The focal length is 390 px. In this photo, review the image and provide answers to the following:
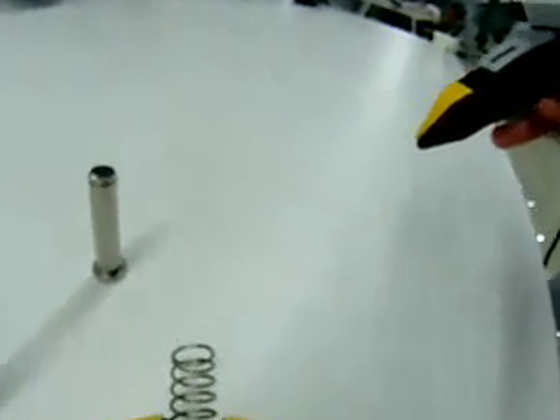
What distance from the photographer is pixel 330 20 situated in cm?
104.4

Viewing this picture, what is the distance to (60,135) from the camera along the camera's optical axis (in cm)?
25.7

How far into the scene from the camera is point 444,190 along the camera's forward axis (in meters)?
0.325

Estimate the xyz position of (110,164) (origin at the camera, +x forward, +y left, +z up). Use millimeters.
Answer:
(240, 113, 32)

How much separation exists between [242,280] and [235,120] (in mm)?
183

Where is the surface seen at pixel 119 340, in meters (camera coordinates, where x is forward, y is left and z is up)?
(0.143, 0.065, -0.055)

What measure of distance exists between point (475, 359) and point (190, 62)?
1.410ft

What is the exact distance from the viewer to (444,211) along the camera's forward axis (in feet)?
0.966

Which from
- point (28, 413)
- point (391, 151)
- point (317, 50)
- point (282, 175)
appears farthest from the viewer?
point (317, 50)

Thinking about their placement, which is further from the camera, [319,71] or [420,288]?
[319,71]

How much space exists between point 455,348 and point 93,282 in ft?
0.625

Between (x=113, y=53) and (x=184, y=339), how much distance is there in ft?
1.378

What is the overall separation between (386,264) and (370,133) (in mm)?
190

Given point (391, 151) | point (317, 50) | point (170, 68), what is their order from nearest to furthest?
point (391, 151), point (170, 68), point (317, 50)

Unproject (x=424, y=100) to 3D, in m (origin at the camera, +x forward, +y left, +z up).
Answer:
(0.550, -0.228, 0.165)

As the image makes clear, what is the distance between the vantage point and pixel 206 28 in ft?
2.069

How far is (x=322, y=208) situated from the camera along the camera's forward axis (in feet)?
0.834

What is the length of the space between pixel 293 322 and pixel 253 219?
0.074m

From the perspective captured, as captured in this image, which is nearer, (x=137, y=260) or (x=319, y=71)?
(x=137, y=260)

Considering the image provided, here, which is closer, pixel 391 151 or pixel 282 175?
pixel 282 175

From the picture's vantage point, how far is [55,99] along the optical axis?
0.306 m

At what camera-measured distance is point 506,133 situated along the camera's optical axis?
217 mm

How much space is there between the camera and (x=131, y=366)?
0.136 metres
